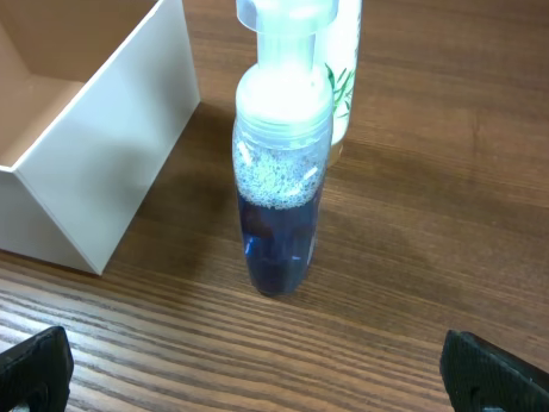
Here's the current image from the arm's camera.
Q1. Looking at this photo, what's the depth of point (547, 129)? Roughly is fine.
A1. around 33 cm

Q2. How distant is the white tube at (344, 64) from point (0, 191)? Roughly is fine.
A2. around 20 cm

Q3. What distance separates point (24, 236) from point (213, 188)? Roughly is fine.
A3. around 13 cm

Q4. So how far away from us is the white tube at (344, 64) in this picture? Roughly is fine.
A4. around 23 cm

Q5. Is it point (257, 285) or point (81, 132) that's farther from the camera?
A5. point (257, 285)

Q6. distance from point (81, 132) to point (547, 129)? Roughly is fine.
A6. around 35 cm

